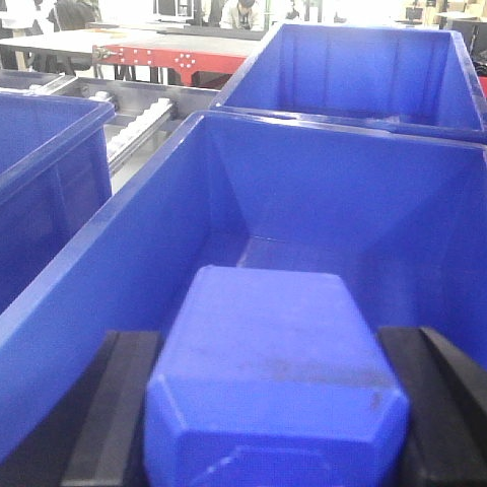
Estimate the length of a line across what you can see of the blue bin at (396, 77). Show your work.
Physical span ≈ 35.8 cm
Opposite edges: (248, 58), (481, 89)
Span in pixels = √((481 - 248)² + (89 - 58)²) = 235 px
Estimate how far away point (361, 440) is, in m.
0.071
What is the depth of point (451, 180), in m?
0.585
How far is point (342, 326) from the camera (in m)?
0.096
